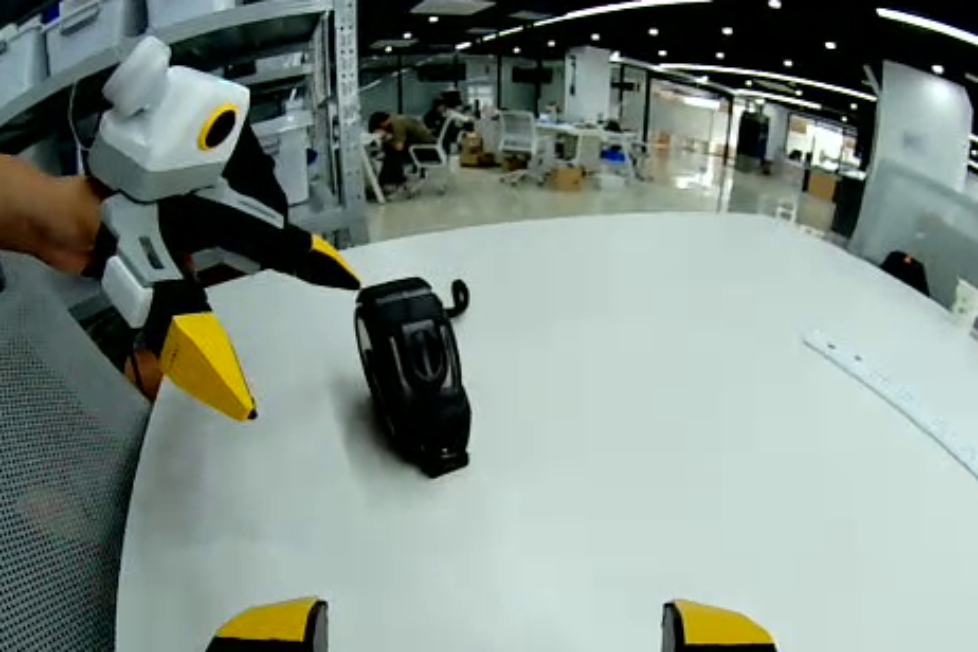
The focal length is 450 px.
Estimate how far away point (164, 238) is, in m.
0.16
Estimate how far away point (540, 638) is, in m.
0.16
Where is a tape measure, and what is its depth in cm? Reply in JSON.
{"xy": [413, 367], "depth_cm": 22.5}
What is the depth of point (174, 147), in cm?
15.0
